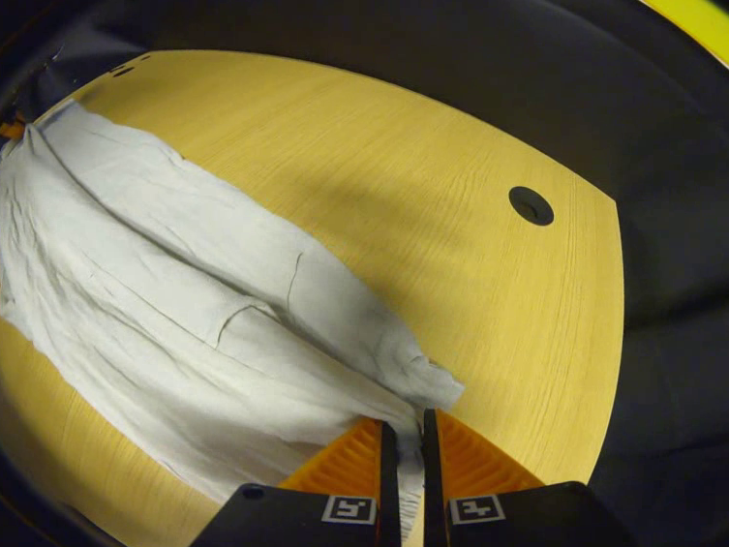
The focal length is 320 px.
Query: Estimate the camera's range to the trousers at 173,310. Tell me briefly.
Result: That's 15.3 centimetres.
Query: From where this photo was taken, how far away is point 473,76? Tell me briefly.
Result: It's roughly 30.1 centimetres from the lens.
Query: From the trousers at 173,310, how far is point 255,71? Tell me briefly.
Result: I'd say 43.1 centimetres.
Query: Q: distance between point 646,327 and point 407,199? Tell me briefly.
Result: Looks like 47.2 centimetres.
Query: Checking: how far is point 313,429 from my camera right now? Tell me briefly.
Result: Its depth is about 13.4 centimetres.
Query: Looking at this photo, what's the depth of point 407,199? Tell me briefly.
Result: I'd say 26.5 centimetres.
Query: Is the distance from the camera to point 646,327 smaller than the distance from the camera to point 448,177? (Y/N)
Result: N.
